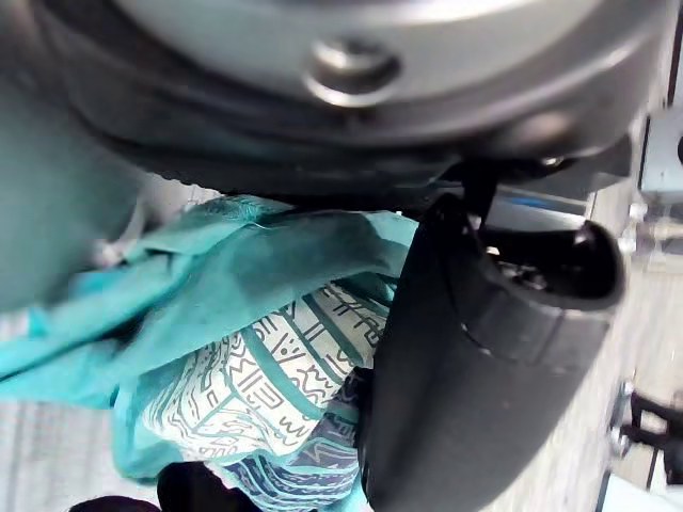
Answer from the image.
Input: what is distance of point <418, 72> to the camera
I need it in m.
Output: 0.042 metres
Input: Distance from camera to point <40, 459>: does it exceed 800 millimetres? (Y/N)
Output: N
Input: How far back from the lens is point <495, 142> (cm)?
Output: 4.8 centimetres
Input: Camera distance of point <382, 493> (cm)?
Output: 7.4 centimetres
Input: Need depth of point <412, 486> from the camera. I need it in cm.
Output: 6.6 centimetres
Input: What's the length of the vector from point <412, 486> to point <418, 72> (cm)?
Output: 7.5 centimetres
